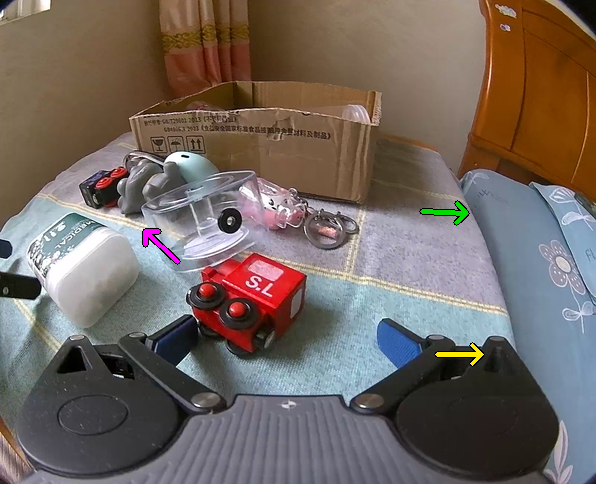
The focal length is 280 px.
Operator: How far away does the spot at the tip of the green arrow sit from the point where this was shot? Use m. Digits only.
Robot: 0.247
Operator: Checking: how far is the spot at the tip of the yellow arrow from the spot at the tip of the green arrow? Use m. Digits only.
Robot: 0.230
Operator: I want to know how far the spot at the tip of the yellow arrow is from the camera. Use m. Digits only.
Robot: 0.068
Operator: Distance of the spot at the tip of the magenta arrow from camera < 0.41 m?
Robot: Yep
